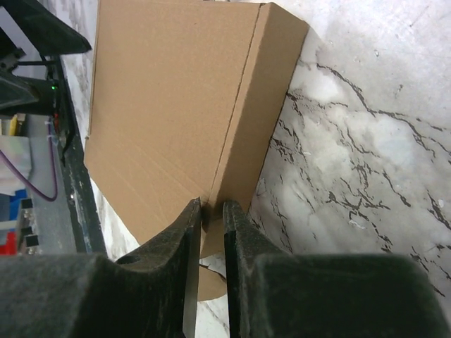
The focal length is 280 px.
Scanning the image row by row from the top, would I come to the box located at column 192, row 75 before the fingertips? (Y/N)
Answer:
Y
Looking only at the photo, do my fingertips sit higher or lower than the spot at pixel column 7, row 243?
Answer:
higher
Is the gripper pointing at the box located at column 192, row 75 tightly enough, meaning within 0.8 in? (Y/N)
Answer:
N
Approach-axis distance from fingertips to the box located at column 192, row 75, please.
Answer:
5.3 cm
